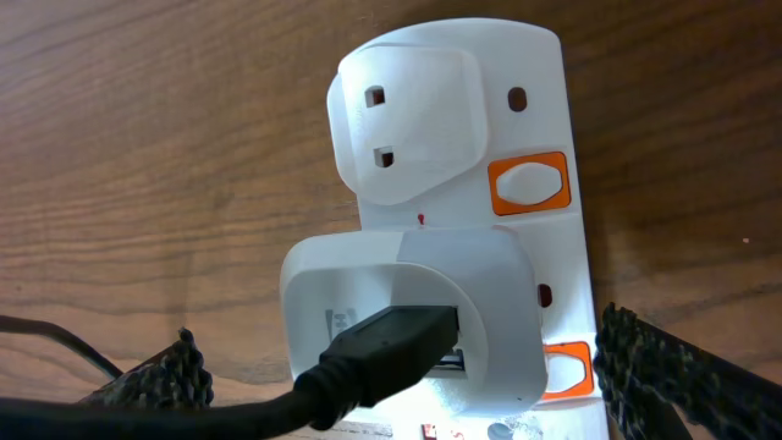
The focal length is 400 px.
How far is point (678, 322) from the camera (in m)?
0.123
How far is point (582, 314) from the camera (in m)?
0.113
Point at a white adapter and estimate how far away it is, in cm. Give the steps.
Position in the image: (449, 116)
Opposite edges: (288, 256), (581, 223)
Apparent size = sqrt((581 - 288)^2 + (256 - 223)^2) = 295 px
True size: about 8.1 cm
Distance = focal length * true size / apparent size = 400 * 8.1 / 295 = 11.0 cm
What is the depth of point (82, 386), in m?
0.240
